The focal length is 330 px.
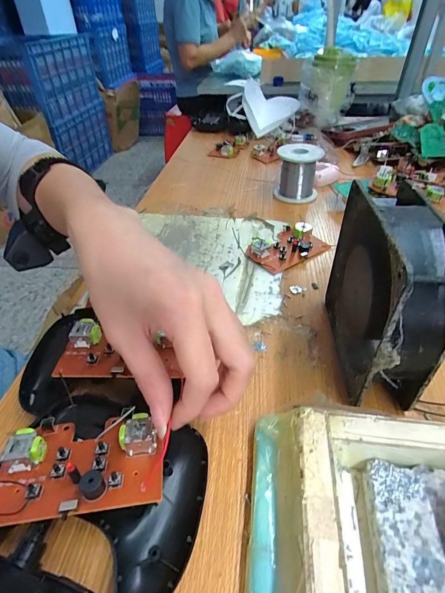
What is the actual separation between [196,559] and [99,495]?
2.41 inches

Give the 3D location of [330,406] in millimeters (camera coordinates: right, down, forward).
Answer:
(63, 64, 194)

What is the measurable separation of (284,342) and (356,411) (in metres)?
0.099

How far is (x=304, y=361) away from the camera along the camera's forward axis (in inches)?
10.59

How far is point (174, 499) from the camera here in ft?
0.633

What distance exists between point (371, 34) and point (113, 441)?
1.709 meters

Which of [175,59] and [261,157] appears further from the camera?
[175,59]

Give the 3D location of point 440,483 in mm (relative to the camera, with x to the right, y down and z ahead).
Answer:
(114, 98, 175)

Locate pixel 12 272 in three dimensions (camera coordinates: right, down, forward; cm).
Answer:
(-106.8, -12.4, 169.7)

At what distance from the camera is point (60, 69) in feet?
6.994

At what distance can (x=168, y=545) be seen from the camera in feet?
0.573

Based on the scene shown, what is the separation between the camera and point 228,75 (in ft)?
4.331

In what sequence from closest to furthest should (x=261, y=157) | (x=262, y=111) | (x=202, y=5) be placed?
1. (x=261, y=157)
2. (x=262, y=111)
3. (x=202, y=5)

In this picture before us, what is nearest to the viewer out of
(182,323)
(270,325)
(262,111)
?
(182,323)

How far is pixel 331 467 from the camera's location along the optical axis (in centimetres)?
17.0

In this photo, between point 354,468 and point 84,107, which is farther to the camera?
point 84,107

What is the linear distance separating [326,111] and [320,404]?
2.146 ft

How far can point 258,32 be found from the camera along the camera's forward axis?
5.991ft

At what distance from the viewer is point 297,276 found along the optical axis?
352 mm

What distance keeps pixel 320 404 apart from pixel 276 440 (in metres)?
0.035

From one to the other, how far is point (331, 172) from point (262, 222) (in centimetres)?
16.5

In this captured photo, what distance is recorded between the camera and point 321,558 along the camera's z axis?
0.142 metres

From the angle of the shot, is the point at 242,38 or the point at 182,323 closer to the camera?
the point at 182,323
